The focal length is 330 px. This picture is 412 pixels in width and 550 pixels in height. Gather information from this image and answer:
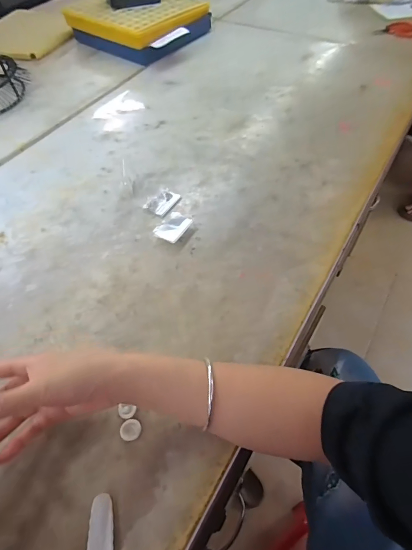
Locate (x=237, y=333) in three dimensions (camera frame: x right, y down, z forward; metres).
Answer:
(0.037, 0.068, 0.381)

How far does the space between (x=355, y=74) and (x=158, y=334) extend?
724mm

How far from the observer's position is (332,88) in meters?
0.714

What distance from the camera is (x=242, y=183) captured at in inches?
21.28

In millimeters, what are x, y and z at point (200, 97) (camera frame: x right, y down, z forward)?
(-11, -374, 702)

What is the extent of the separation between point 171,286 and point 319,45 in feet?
2.403

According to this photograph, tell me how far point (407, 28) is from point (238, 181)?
2.430 feet

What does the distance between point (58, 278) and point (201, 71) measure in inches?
24.11

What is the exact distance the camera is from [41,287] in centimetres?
44.3

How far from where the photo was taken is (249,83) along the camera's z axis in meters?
0.730

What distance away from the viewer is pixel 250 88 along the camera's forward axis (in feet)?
2.352

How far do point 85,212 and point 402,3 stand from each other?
1.156 m

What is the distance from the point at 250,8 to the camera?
0.971 meters

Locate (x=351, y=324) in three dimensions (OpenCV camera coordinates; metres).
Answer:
(0.529, 0.179, 1.206)

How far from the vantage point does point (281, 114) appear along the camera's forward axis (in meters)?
0.652

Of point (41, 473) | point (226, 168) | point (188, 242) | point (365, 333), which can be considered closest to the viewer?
point (41, 473)

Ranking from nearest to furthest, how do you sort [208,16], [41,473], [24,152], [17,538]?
1. [17,538]
2. [41,473]
3. [24,152]
4. [208,16]

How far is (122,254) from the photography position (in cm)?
46.7

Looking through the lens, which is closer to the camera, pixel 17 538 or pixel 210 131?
pixel 17 538

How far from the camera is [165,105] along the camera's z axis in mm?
688

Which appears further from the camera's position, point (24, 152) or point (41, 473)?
point (24, 152)

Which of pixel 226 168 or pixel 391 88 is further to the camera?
pixel 391 88

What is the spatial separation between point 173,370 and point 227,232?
24.5 centimetres
